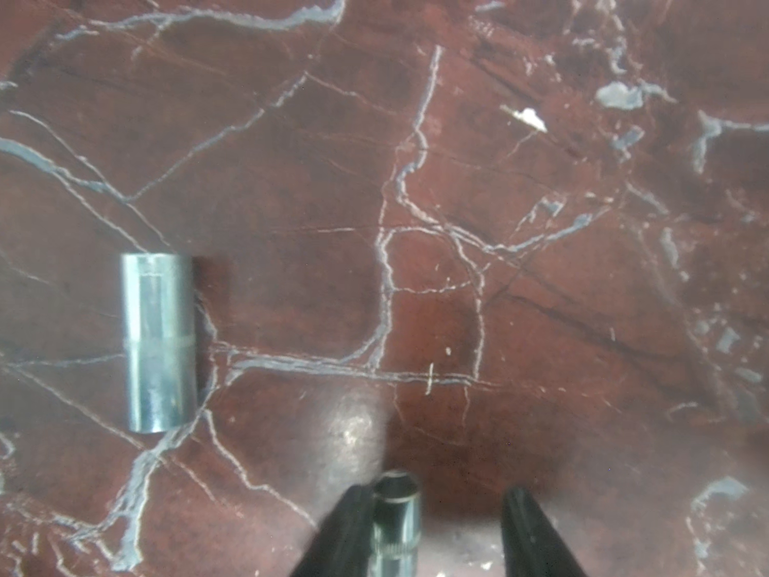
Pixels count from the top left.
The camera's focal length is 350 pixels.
What length does the longer socket at column 158, row 342 have? Answer in a sentence. -> It's about 0.048 m long.
Determine the distance from the longer socket at column 158, row 342 to the short steel socket at column 395, row 536. Tell me briefly. -> Somewhere around 0.087 m.
